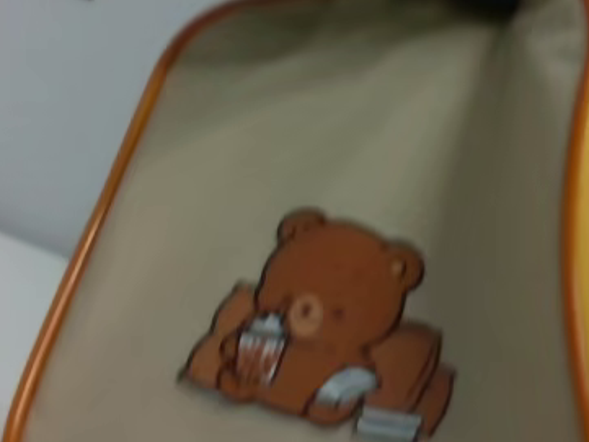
Q: Tell me which of point (85, 180) and point (25, 310) sits nearer to the lens.
A: Point (25, 310).
Q: How far is point (7, 118) from point (17, 129)? Answer in cm.
A: 1.3 cm.
Q: What's the range from the camera to point (124, 100)? Answer in cm.
A: 90.5 cm.
Q: Compare point (22, 325) with point (7, 118): which one is closer to the camera?
A: Point (22, 325).
Q: Depth reading at point (84, 136)? Answer in cm.
A: 89.5 cm.
